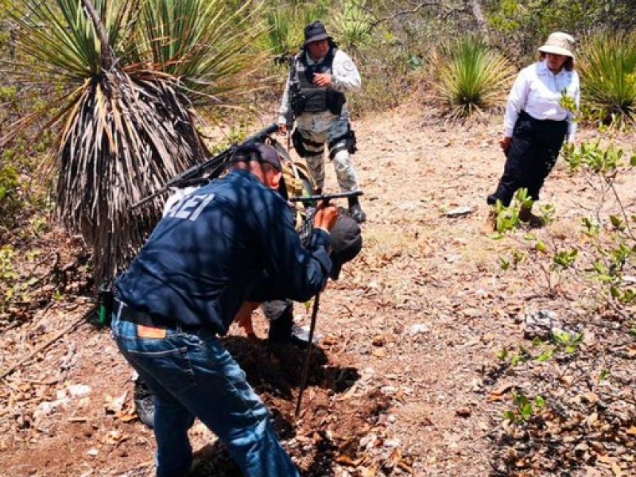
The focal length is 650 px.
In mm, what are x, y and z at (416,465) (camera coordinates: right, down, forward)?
(490, 1123, 3205)

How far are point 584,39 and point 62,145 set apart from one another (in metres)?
7.66

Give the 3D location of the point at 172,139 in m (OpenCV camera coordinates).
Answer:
(-0.99, -0.67, 4.38)

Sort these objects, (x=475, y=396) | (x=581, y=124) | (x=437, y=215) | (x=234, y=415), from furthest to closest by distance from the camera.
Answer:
(x=581, y=124) > (x=437, y=215) > (x=475, y=396) > (x=234, y=415)

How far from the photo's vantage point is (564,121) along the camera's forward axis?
5188 millimetres

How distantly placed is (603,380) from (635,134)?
5.36m

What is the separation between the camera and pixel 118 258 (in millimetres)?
4480

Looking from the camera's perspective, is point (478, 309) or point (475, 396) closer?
point (475, 396)

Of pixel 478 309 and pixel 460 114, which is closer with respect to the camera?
pixel 478 309

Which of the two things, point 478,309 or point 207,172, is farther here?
point 478,309

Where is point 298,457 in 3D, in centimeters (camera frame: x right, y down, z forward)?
(-10, 114, 337)

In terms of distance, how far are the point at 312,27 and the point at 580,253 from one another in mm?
2920

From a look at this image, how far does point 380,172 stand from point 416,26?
192 inches

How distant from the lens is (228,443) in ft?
8.68

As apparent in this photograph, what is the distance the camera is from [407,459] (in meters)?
3.23

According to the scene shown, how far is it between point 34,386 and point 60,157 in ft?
5.09

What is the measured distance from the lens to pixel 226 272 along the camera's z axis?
2525mm

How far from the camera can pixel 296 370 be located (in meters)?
3.93

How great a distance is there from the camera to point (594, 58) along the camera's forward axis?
8305mm

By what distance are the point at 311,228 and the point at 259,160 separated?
1.76 ft

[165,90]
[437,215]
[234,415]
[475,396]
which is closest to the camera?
[234,415]

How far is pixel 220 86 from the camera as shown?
14.9 feet

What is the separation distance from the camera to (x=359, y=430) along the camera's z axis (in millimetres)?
3451
